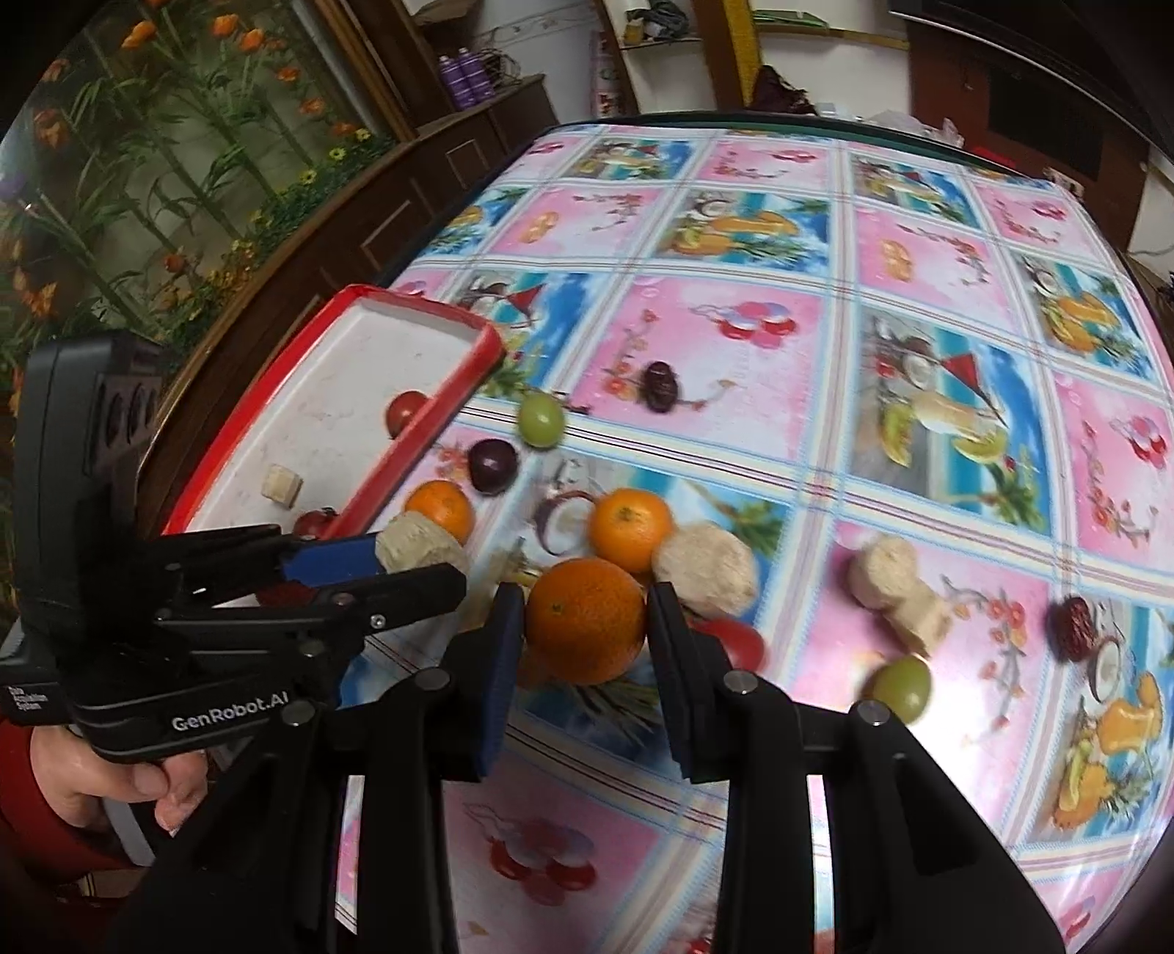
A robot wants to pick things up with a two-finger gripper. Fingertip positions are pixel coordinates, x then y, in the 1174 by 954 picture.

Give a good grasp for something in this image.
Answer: [[495, 432], [605, 432]]

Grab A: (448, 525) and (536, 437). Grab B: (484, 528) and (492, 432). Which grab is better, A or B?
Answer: B

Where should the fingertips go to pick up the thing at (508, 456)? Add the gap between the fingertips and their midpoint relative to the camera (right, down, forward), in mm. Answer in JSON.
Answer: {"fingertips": [[456, 474], [551, 467]], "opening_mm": 55, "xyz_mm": [-41, -7, 228]}

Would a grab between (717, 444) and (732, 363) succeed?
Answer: No

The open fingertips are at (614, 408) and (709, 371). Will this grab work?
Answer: Yes

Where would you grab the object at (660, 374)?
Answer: [[629, 406], [699, 379]]

